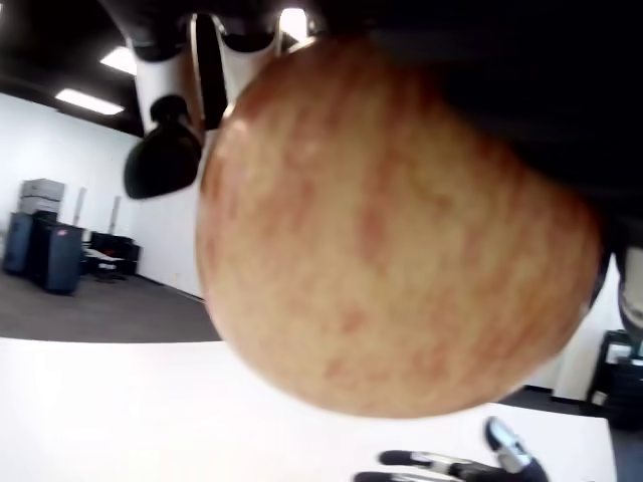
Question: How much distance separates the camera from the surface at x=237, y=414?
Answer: approx. 19.0 inches

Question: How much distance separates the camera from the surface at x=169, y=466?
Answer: approx. 12.2 inches

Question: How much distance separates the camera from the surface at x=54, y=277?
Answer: approx. 140.1 inches

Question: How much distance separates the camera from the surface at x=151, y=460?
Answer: approx. 12.2 inches

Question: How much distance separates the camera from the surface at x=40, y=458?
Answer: approx. 9.4 inches

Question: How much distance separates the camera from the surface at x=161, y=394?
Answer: approx. 18.9 inches

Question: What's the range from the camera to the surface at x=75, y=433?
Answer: approx. 12.1 inches

